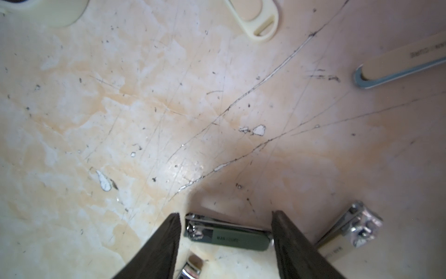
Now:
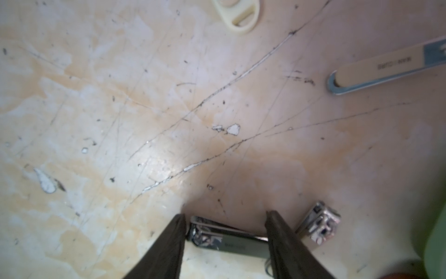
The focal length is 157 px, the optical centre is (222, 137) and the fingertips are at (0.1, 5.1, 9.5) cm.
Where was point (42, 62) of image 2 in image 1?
[104, 85]
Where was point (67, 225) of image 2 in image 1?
[118, 219]
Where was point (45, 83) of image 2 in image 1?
[105, 102]
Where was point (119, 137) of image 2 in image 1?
[160, 142]
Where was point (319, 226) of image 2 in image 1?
[356, 227]
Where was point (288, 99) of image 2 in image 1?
[312, 97]
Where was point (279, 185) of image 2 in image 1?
[309, 184]
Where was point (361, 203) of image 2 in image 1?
[408, 205]
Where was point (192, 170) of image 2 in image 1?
[222, 170]
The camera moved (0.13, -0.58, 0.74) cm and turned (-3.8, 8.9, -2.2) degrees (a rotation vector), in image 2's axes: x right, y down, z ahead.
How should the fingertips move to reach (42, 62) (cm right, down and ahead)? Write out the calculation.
Same point in image 1: (104, 85)
Lens distortion: small
Without the rotation = (104, 85) rotated by (3.8, -8.9, 2.2) degrees = (59, 58)
Disparity in x = 59 − 42 = 17 px
Pixels from centre = 59 − 222 = -163 px
Depth = (focal length × move right − pixels from centre × move ahead) / disparity = (157 × 0.13 − (-163) × 0.74) / 17 = (20.41 − (-120.62)) / 17 = 141.03 / 17 = 8.3 cm
Right of the camera ≈ -9.6 cm
Down from the camera ≈ -3.7 cm
From the fingertips = (right, down, depth) − fingertips = (-9.6, -3.7, 8.3) − (0.1, 5.1, 9.5) = (-9.7, -8.8, -1.2) cm
If I closed now, would that point be between the fingertips? no
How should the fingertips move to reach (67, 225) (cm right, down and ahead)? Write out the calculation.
Same point in image 1: (118, 219)
Lens distortion: small
Without the rotation = (118, 219) rotated by (3.8, -8.9, 2.2) degrees = (80, 211)
Disparity in y = 211 − 225 = -14 px
Pixels from centre = 211 − 137 = 74 px
Depth = (focal length × move down − pixels from centre × move ahead) / disparity = (157 × (-0.58) − 74 × 0.74) / (-14) = (-91.06 − 54.76) / (-14) = -145.82 / (-14) = 10.4 cm
Right of the camera ≈ -10.4 cm
Down from the camera ≈ 5.4 cm
From the fingertips = (right, down, depth) − fingertips = (-10.4, 5.4, 10.4) − (0.1, 5.1, 9.5) = (-10.5, 0.3, 0.9) cm
If I closed now, would that point be between the fingertips? no
